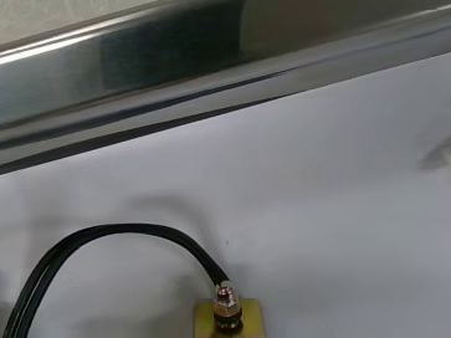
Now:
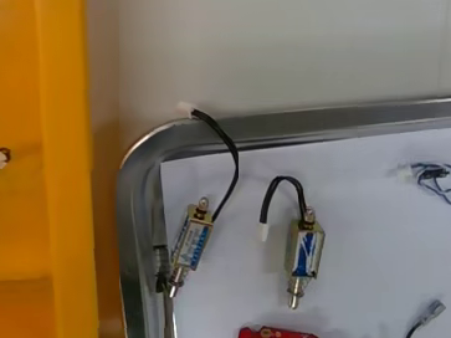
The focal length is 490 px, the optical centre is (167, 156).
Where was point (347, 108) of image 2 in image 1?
[223, 2]
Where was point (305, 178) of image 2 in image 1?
[208, 205]
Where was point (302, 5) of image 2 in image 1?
out of view
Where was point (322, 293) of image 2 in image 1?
out of view
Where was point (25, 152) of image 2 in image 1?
out of view
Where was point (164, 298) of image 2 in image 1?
out of view
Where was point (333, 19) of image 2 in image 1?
out of view
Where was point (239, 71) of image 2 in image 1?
out of view
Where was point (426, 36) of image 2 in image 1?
out of view
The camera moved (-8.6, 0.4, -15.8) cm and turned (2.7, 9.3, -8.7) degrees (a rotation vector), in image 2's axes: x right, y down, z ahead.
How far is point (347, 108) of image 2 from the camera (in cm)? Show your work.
Same point in image 1: (223, 2)
Lens distortion: small
Corrected for the turn = (223, 2) rotated by (-2.7, -9.3, 8.7) degrees = (164, 32)
Disparity in x = 164 - 347 = -183 px
Pixels from centre = 164 - 167 = -3 px
Depth = (focal length · move right - pixels from centre · move ahead) / disparity = (490 · (-8.6) - (-3) · (-15.8)) / (-183) = (-4214 - 47.4) / (-183) = -4261.4 / (-183) = 23.3 cm
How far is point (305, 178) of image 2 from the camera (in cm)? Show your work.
Same point in image 1: (208, 205)
Lens distortion: small
Corrected for the turn = (208, 205) rotated by (-2.7, -9.3, 8.7) degrees = (119, 228)
Disparity in x = 119 - 305 = -186 px
Pixels from centre = 119 - 167 = -48 px
Depth = (focal length · move right - pixels from centre · move ahead) / disparity = (490 · (-8.6) - (-48) · (-15.8)) / (-186) = (-4214 - 758.4) / (-186) = -4972.4 / (-186) = 26.7 cm
